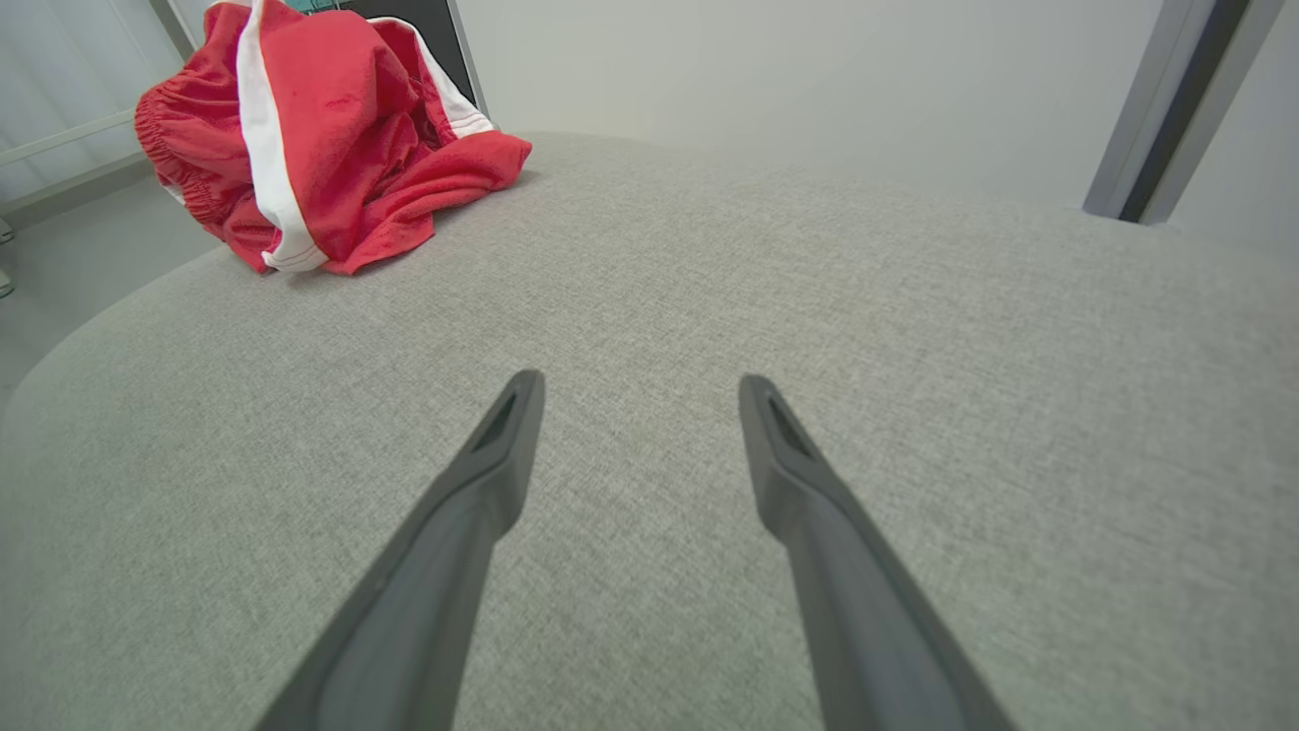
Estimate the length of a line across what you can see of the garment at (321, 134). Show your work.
Real size: about 18.5 cm
Edge pixels: (219, 238), (419, 36)
Apparent size = sqrt((419 - 219)^2 + (238 - 36)^2) = 284 px
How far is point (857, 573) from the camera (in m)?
0.066
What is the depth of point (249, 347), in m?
0.250
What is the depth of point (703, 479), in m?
0.150
